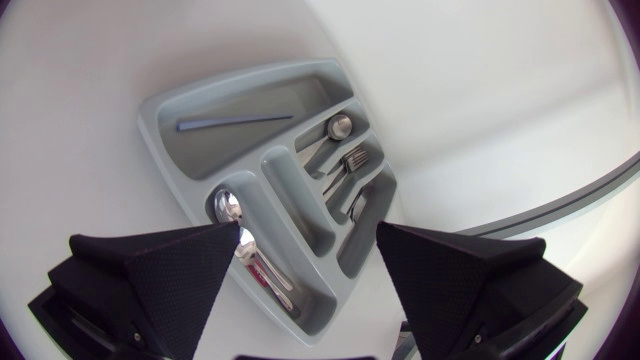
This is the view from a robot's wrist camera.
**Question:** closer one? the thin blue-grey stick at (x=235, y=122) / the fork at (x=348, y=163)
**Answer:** thin blue-grey stick

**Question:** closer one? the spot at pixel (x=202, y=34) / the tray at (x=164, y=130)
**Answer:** tray at (x=164, y=130)

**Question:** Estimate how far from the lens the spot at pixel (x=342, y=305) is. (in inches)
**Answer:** 9.0

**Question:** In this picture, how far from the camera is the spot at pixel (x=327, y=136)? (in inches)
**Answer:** 14.7

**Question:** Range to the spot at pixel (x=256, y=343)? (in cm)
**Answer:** 17.6

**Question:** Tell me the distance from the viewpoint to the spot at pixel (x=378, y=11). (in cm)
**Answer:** 50.5

